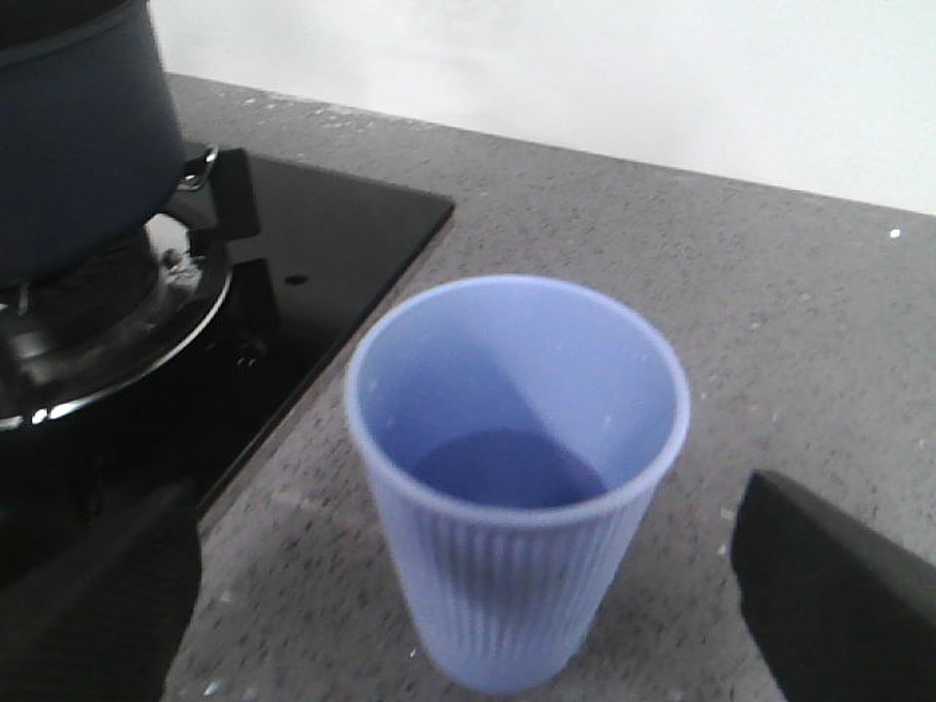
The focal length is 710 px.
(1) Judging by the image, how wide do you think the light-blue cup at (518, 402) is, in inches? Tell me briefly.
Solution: For the light-blue cup at (518, 402), the width is 3.0 in.
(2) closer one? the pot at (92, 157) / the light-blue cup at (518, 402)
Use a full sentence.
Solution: Of the pot at (92, 157) and the light-blue cup at (518, 402), the shallower in depth is the light-blue cup.
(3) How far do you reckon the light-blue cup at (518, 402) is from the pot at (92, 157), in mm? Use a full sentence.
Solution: The distance of the light-blue cup at (518, 402) from the pot at (92, 157) is about 177 mm.
